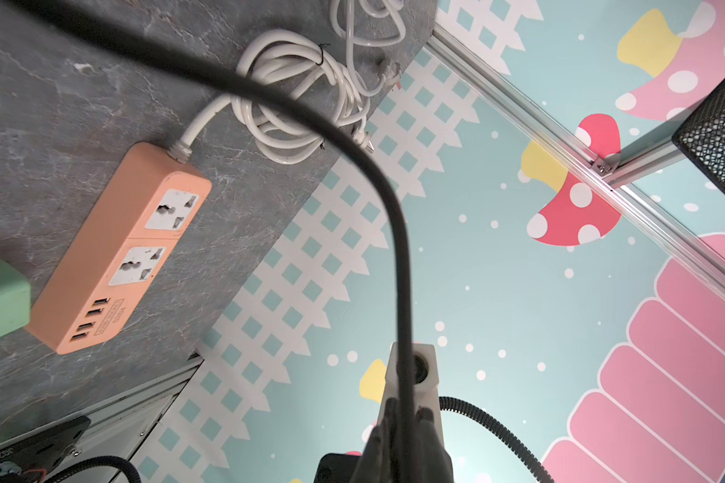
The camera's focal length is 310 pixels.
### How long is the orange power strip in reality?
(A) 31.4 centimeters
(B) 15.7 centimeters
B

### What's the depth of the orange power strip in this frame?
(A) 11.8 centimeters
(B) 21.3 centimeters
B

